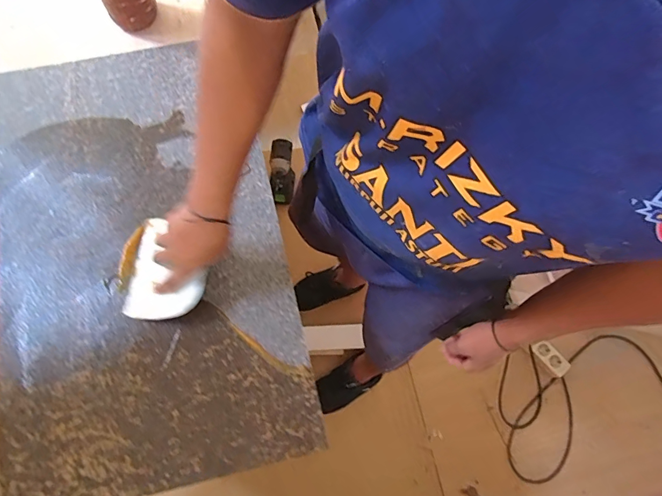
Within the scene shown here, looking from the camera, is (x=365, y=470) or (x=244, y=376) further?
(x=365, y=470)

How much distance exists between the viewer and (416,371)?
4.040 ft

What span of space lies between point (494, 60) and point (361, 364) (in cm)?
107.1

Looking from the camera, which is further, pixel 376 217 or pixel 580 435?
pixel 580 435

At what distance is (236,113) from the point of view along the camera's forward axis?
0.403 meters

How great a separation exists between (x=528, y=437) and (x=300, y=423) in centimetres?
94.4

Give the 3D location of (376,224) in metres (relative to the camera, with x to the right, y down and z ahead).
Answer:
(0.044, -0.024, 0.426)

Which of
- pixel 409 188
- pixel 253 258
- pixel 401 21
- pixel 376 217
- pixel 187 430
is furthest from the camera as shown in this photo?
pixel 253 258

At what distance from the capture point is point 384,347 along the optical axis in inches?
30.74

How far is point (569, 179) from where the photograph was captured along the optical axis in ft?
0.744

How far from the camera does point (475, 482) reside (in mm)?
1185

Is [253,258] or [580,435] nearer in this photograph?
[253,258]

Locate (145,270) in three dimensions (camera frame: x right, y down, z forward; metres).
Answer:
(-0.266, 0.032, 0.582)

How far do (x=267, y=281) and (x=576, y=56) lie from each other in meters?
0.488

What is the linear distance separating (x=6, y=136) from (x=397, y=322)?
2.224 feet

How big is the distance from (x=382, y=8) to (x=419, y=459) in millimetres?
1250

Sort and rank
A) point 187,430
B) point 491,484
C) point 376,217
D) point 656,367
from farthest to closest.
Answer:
point 656,367
point 491,484
point 187,430
point 376,217

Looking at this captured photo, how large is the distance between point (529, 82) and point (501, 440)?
1.263 m

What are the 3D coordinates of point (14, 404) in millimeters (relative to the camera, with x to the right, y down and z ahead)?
(-413, 204, 517)

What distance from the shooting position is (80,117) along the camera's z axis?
2.149ft

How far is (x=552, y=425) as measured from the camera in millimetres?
1241

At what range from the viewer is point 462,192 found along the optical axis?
29.4 centimetres

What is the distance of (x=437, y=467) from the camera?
3.916ft
